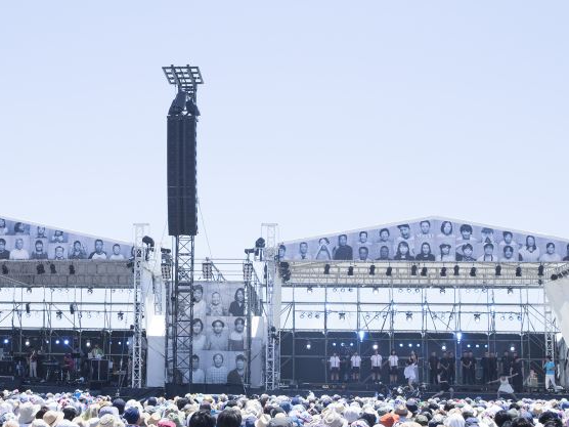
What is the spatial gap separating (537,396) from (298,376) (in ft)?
25.2

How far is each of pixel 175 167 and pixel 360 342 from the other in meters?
10.2

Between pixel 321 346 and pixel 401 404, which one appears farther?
pixel 321 346

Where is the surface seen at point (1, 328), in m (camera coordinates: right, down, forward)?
(-9.26, 3.76, 34.26)

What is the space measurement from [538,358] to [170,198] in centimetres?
1358

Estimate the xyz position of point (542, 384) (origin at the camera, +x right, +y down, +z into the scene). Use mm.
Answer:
(7500, 4974, 31669)

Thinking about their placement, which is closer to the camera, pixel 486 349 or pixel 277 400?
pixel 277 400

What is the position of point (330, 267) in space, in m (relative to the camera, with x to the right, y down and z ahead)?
(1.25, 1.50, 29.51)

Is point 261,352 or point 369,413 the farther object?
point 261,352

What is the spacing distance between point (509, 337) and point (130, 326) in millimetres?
11629

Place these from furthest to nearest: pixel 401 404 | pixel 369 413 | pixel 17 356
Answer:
pixel 17 356, pixel 401 404, pixel 369 413

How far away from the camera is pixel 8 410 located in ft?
37.6

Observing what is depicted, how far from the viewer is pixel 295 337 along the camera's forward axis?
3211 centimetres

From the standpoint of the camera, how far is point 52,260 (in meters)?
27.2

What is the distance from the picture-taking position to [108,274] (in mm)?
31440

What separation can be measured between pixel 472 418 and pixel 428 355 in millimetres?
22403

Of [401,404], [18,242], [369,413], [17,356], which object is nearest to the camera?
[369,413]

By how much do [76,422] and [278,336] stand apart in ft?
60.5

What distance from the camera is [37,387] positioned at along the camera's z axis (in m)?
27.4

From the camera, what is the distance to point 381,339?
32589mm

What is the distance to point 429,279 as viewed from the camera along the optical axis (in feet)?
104

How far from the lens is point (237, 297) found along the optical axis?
27732 millimetres

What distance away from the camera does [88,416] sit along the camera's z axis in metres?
10.4
